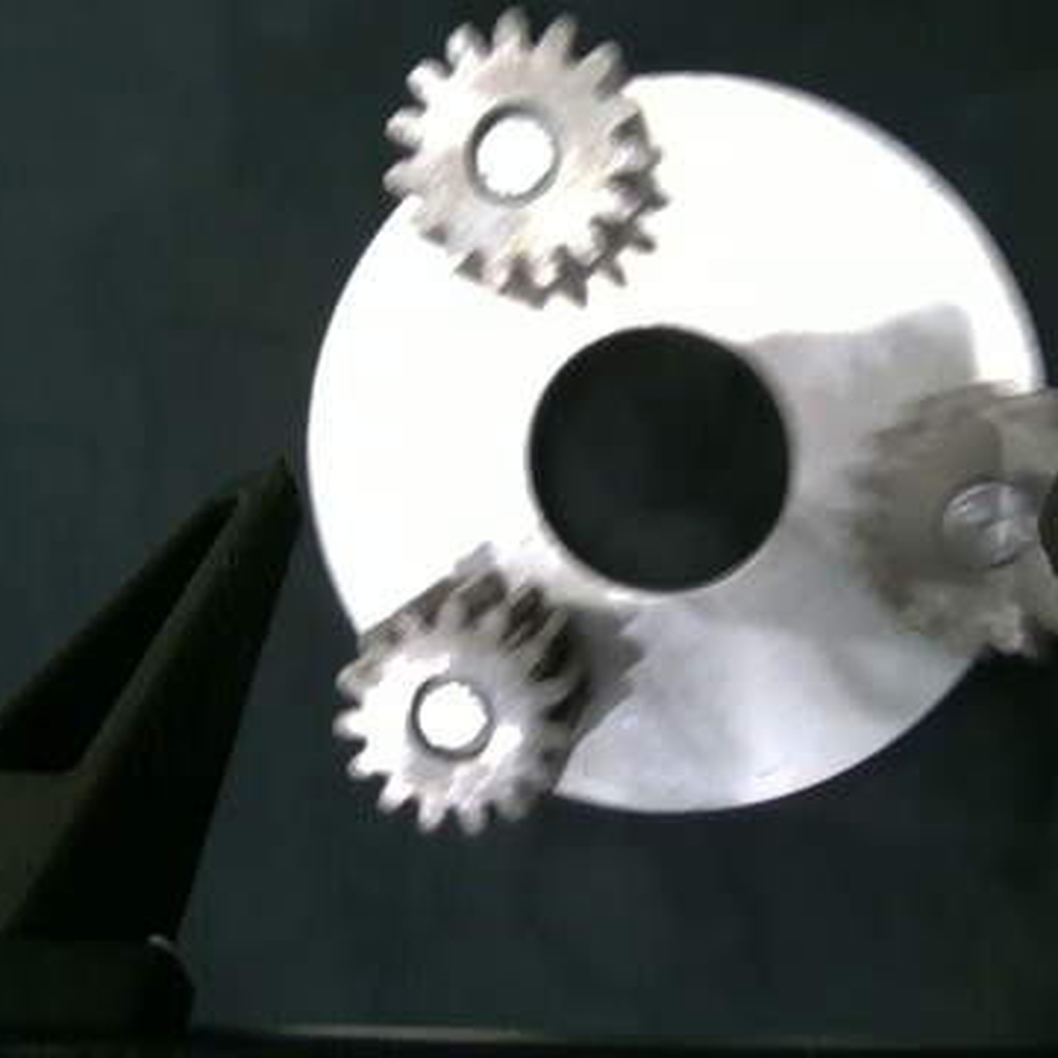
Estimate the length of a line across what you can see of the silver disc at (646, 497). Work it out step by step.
Actual size ≈ 13.8 cm
Opposite edges: (570, 794), (753, 83)
Size in pixels = √((753 - 570)² + (794 - 83)²) = 734 px
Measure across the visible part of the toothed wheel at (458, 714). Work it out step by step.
Actual size ≈ 4.0 cm
Opposite edges: (452, 811), (468, 579)
Size in pixels = √((468 - 452)² + (811 - 579)²) = 233 px
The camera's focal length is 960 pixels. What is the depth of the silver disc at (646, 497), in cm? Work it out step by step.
Distance from the camera = focal length × actual size / size in pixels = 960 × 13.8 / 734 = 18.0 cm
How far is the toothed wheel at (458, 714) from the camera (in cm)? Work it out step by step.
Distance from the camera = focal length × actual size / size in pixels = 960 × 4.0 / 233 = 16.5 cm
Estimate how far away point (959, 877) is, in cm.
18.9
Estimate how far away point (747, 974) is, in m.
0.199
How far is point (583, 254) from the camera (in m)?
0.150
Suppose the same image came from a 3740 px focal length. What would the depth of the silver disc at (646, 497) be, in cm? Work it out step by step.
Distance from the camera = focal length × actual size / size in pixels = 3740 × 13.8 / 734 = 70.3 cm
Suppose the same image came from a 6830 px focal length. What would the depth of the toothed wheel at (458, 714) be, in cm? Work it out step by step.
Distance from the camera = focal length × actual size / size in pixels = 6830 × 4.0 / 233 = 117.3 cm
